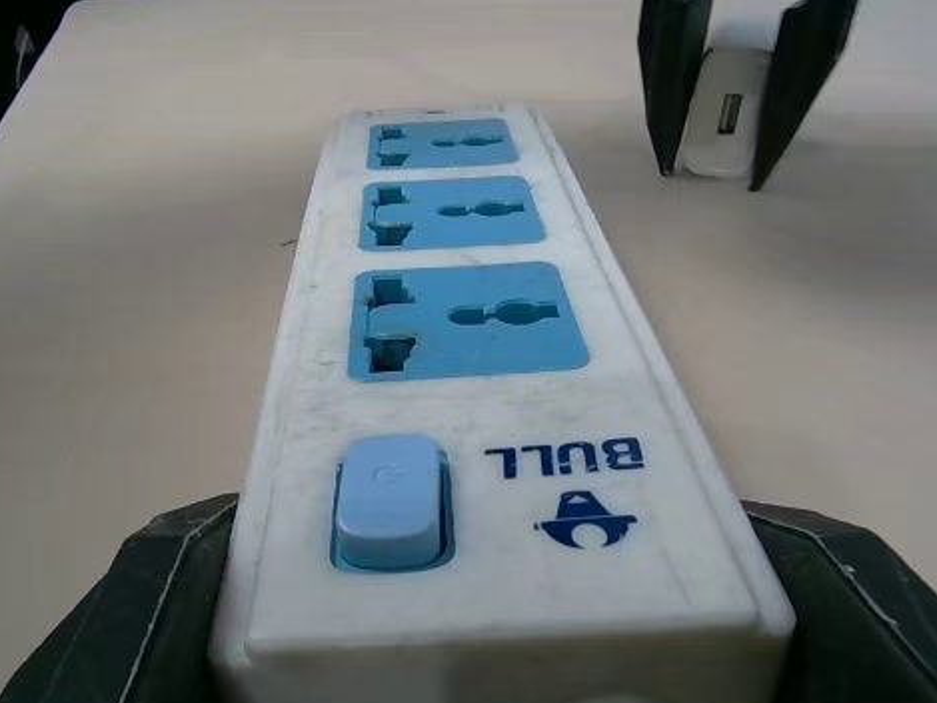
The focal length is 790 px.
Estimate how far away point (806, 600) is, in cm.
7.2
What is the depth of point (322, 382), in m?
0.10
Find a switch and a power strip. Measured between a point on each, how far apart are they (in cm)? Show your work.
Switch: pixel (390, 504), depth ≈ 7.6 cm
Power strip: pixel (500, 574), depth ≈ 7.4 cm
Difference in the image plane ≈ 1.2 cm
Depth difference = 7.6 - 7.4 = 0.2 cm
Straight-line distance = √(difference in the image plane² + depth difference²) = √(1.2² + 0.2²) = 1.2 cm
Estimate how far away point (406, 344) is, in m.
0.11
